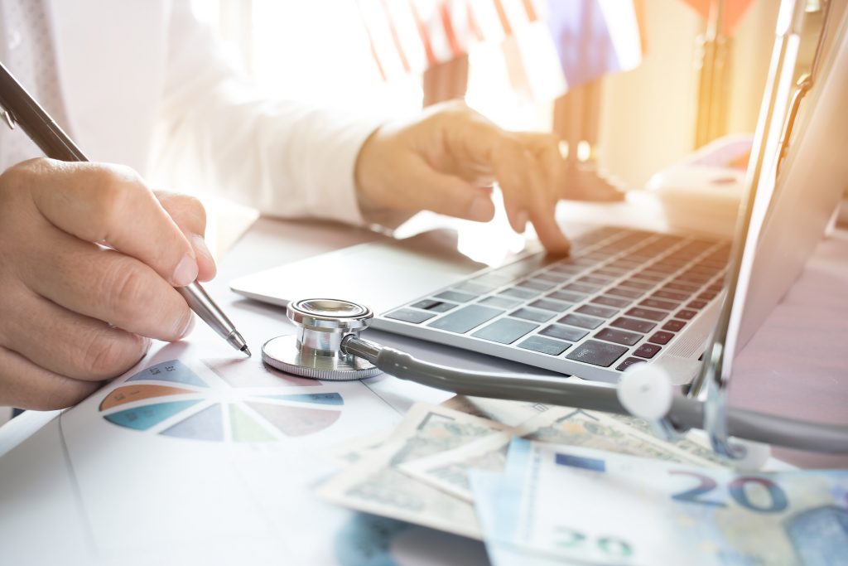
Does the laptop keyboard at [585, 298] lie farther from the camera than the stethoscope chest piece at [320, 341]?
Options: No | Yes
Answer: Yes
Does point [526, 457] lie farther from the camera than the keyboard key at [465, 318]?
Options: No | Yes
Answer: No
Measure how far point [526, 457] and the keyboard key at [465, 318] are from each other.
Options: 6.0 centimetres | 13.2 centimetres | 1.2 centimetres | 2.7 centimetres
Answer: 13.2 centimetres
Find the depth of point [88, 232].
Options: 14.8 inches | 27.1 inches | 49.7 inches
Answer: 14.8 inches
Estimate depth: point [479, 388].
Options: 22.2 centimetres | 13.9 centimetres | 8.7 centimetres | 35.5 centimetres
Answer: 35.5 centimetres
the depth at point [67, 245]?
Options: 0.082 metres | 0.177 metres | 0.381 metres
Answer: 0.381 metres
